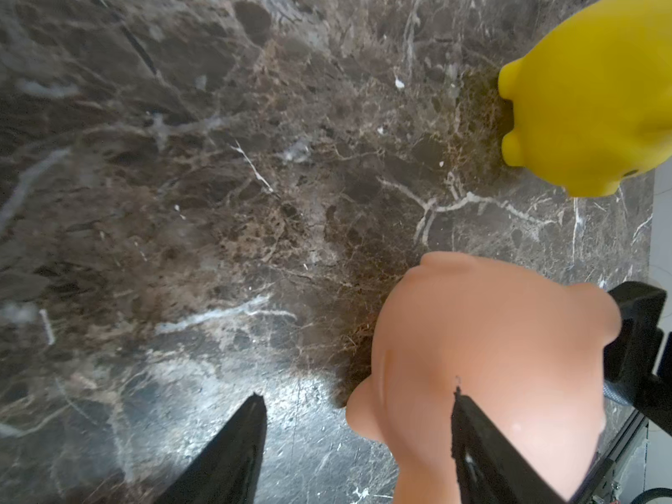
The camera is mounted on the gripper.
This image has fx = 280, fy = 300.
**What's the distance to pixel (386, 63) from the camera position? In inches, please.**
6.5 inches

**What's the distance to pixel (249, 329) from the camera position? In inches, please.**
5.6 inches

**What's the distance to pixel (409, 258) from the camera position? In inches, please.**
7.3 inches

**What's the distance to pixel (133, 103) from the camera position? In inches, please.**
4.5 inches

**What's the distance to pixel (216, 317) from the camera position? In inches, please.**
5.3 inches

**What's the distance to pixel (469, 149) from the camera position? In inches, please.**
8.1 inches

